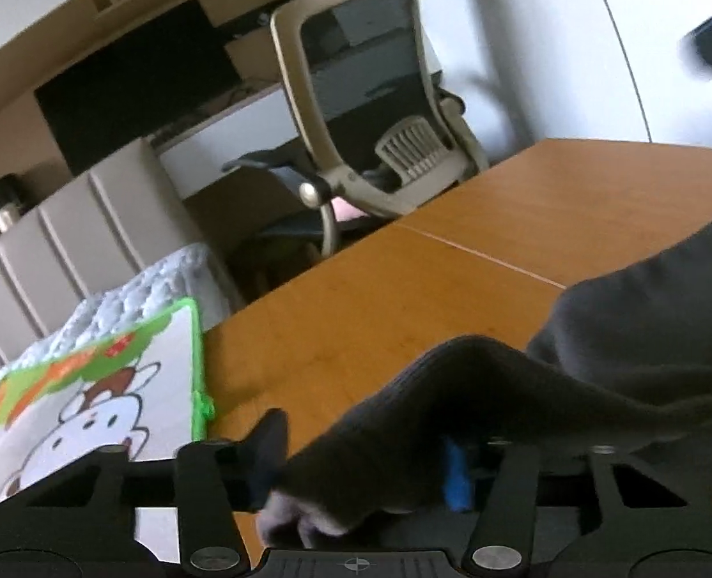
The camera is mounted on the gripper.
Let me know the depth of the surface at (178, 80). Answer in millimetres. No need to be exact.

About 1544 millimeters from the camera.

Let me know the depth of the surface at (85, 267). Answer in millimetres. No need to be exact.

About 1198 millimeters from the camera.

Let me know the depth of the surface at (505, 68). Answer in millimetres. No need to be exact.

About 1173 millimeters from the camera.

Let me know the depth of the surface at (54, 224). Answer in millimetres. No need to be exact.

About 1149 millimeters from the camera.

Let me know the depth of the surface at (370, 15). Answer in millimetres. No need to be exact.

About 914 millimeters from the camera.

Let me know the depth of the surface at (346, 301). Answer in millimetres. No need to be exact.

About 441 millimeters from the camera.

